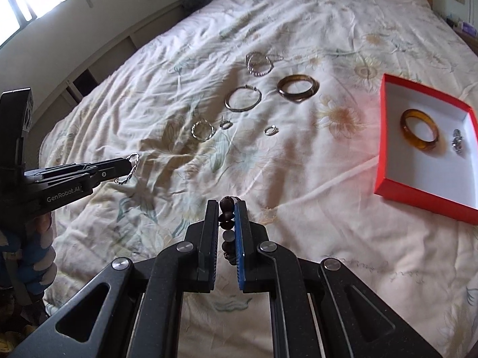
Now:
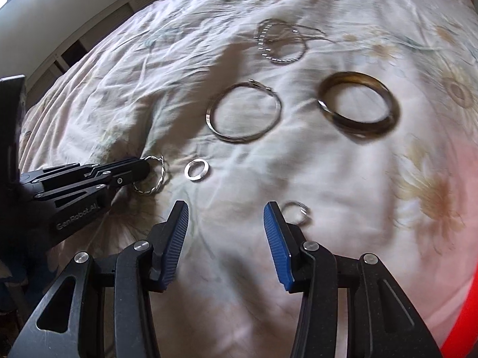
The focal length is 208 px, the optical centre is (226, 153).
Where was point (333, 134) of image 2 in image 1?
[285, 101]
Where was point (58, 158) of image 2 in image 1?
[120, 138]
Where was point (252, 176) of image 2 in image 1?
[250, 121]
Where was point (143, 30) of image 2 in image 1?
[161, 60]
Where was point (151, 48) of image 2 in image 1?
[179, 72]
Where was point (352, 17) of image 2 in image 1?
[302, 43]
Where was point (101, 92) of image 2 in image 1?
[151, 98]
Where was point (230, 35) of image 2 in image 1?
[231, 63]
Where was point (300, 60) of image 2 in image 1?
[269, 73]
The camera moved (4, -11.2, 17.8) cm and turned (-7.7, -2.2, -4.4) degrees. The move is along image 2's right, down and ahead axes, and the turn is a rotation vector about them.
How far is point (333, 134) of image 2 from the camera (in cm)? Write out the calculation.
Match in image 1: (285, 101)
Lens distortion: too large to triangulate
Estimated depth ≈ 14.5 cm
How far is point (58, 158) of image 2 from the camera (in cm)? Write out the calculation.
Match in image 1: (120, 138)
Lens distortion: too large to triangulate
Estimated depth ≈ 23.5 cm
